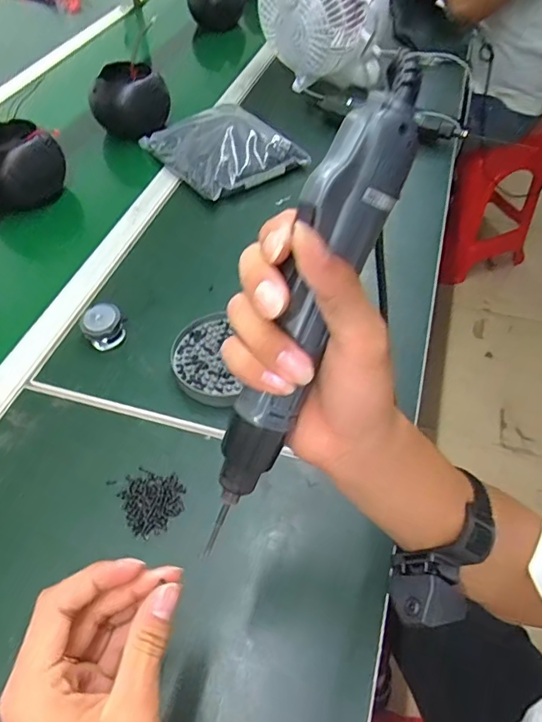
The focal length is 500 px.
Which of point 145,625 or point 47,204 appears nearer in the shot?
point 145,625

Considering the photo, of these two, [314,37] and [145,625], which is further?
[314,37]

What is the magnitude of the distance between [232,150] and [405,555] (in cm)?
62.9

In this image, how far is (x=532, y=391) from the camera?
1.42 meters

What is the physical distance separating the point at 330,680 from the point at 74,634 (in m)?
0.20

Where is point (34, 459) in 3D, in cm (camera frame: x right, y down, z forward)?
(-22.3, 9.3, 47.5)

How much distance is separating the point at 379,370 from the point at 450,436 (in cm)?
121.2

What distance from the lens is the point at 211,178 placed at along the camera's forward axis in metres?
0.73

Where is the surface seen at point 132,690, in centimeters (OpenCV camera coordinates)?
(-6.9, 16.4, 25.1)

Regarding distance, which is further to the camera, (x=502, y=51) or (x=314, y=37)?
(x=502, y=51)

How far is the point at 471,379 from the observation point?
144.8cm

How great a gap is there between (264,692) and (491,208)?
62.09 inches

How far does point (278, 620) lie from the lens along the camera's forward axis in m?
0.39

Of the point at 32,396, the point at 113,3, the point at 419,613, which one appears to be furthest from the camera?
the point at 113,3

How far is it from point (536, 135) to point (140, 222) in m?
1.21

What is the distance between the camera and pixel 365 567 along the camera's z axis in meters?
0.42

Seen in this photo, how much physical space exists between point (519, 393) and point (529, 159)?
2.232 feet

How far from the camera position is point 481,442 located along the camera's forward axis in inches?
52.30

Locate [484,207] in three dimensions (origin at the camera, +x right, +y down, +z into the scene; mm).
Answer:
(662, -475, 1557)

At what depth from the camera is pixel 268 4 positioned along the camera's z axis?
2.979 feet

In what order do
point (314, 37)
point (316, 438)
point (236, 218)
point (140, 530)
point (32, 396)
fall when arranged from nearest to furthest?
point (316, 438) → point (140, 530) → point (32, 396) → point (236, 218) → point (314, 37)

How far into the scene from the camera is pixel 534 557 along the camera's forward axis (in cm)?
37.6

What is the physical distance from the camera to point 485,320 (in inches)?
61.75
